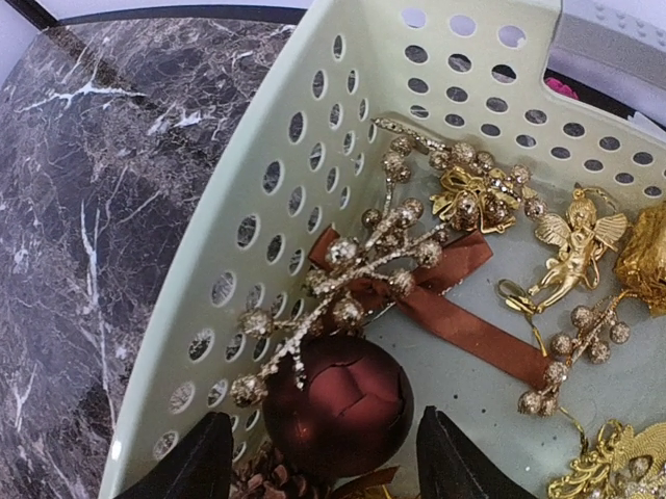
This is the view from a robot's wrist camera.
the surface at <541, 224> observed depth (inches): 4.9
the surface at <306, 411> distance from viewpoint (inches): 3.6
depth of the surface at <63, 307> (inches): 7.6
